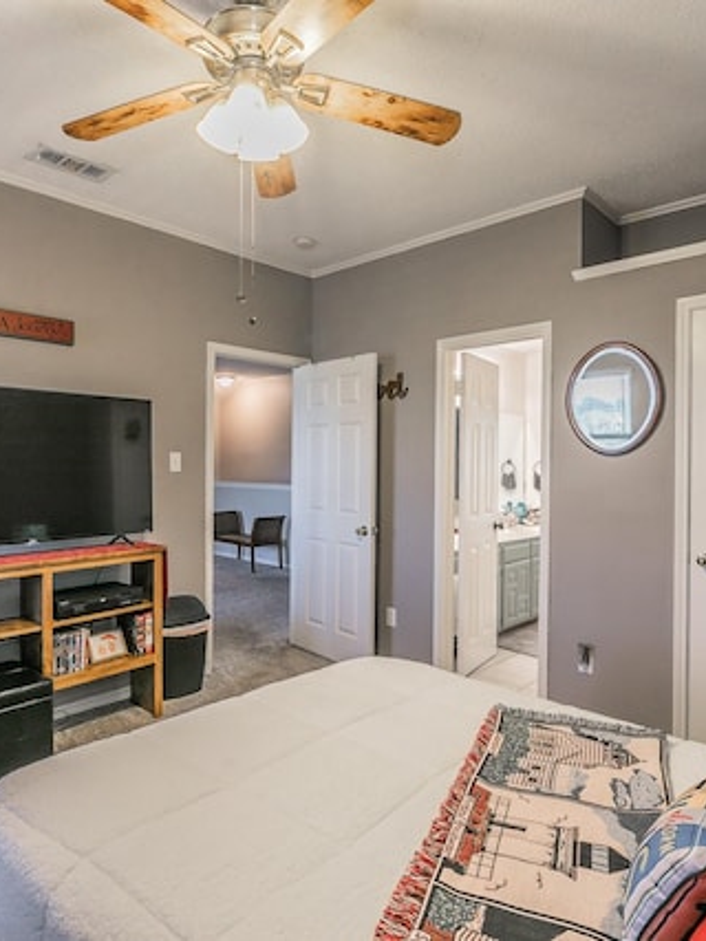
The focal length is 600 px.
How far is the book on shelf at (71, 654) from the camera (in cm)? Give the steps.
Edge pixels: (72, 628), (72, 673)
Real size ≈ 22.1 cm
Apparent size = 673 - 628 = 45 px
Distance from the camera = focal length * real size / apparent size = 600 * 22.1 / 45 = 294.7 cm
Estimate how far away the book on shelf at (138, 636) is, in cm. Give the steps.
Edge pixels: (139, 612), (141, 655)
Real size ≈ 22.5 cm
Apparent size = sqrt((141 - 139)^2 + (655 - 612)^2) = 43 px
Distance from the camera = focal length * real size / apparent size = 600 * 22.5 / 43 = 314.0 cm
